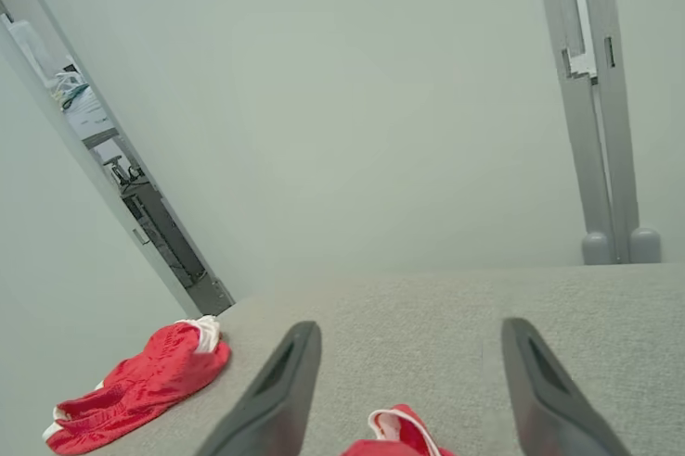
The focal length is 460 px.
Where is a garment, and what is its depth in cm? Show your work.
Position in the image: (156, 378)
Edges: (46, 443), (220, 333)
Size in pixels = √((220 − 46)² + (443 − 333)²) = 206 px
Physical size ≈ 22.3 cm
Distance = focal length × physical size ÷ size in pixels = 460 × 22.3 ÷ 206 = 49.8 cm
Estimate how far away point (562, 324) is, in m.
0.336
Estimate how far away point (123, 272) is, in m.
0.910
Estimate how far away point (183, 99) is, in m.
0.934
